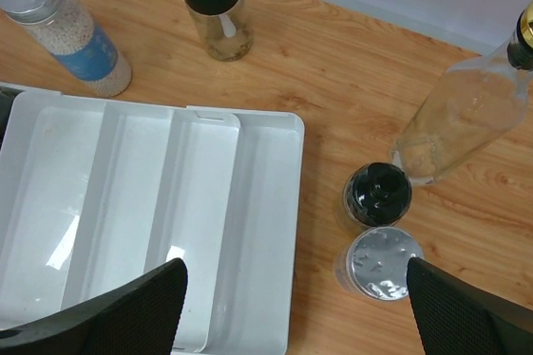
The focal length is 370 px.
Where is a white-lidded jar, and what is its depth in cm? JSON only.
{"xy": [51, 14], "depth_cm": 32.6}
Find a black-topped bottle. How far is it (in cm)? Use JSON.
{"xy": [376, 195], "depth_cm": 31.1}
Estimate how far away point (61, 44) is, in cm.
35.6
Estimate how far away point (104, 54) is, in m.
0.40
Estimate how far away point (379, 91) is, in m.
0.46
